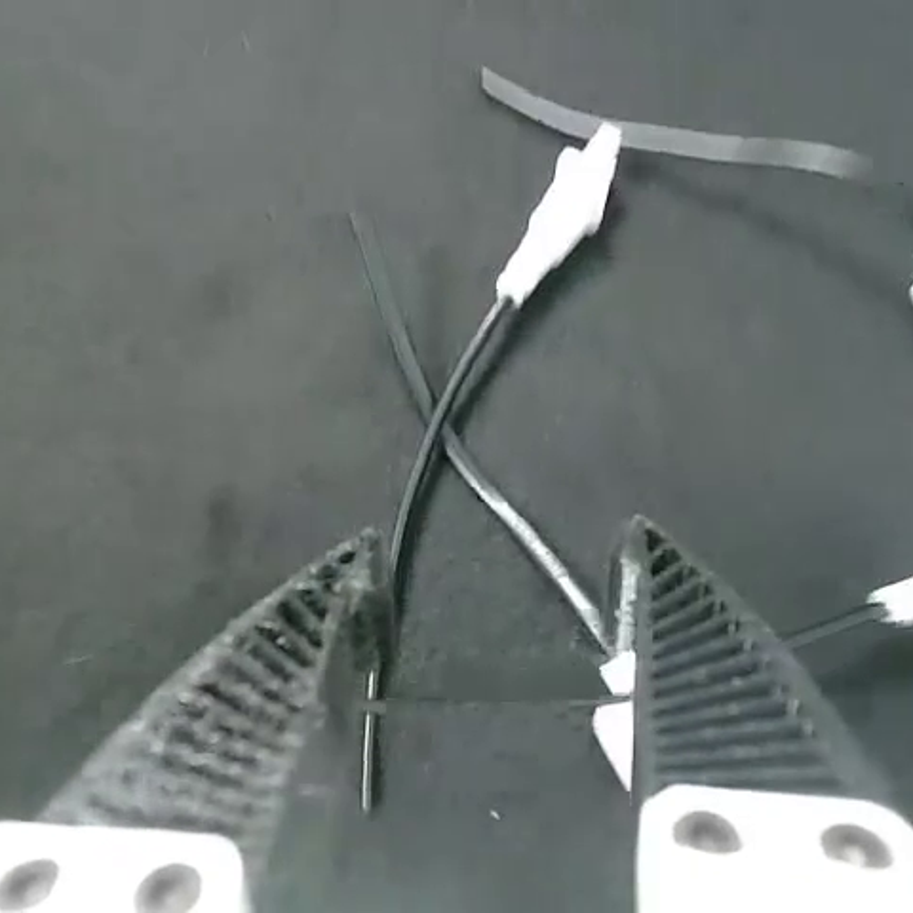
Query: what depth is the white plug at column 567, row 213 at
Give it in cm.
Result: 22.8cm.
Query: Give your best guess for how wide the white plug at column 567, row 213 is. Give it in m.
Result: 0.016m.
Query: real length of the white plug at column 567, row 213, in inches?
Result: 2.1in.
